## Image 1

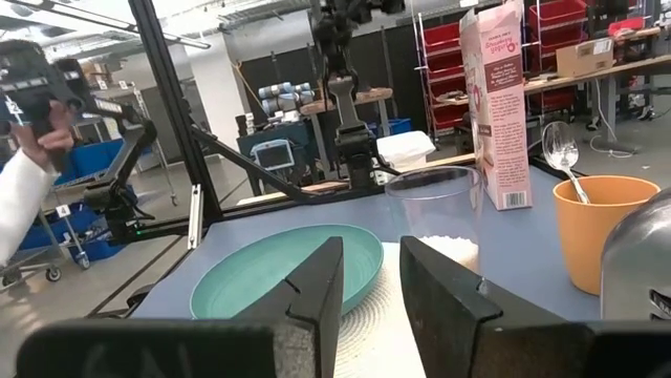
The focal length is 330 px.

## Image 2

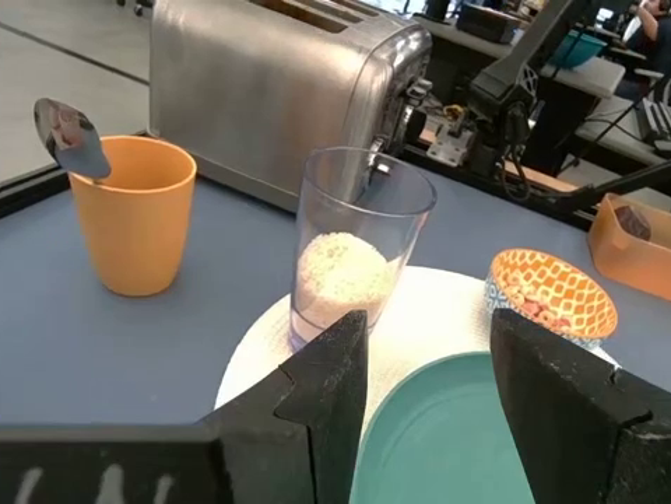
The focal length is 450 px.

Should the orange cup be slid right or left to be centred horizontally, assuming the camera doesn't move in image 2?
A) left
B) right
B
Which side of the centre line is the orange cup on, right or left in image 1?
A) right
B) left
A
